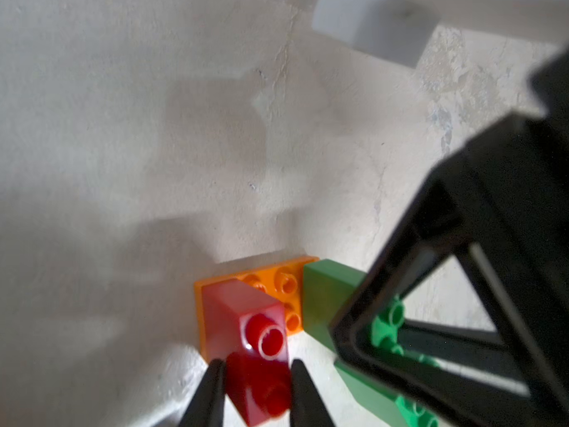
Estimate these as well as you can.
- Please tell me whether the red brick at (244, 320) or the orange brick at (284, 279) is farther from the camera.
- The orange brick is deeper.
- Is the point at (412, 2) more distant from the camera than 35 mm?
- yep
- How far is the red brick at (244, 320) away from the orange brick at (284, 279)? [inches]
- I'd say 2 in.
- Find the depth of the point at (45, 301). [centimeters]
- The depth is 8 cm.
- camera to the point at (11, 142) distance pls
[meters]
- It's 0.08 m away.
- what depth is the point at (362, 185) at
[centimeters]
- The camera is 17 cm from the point at (362, 185).
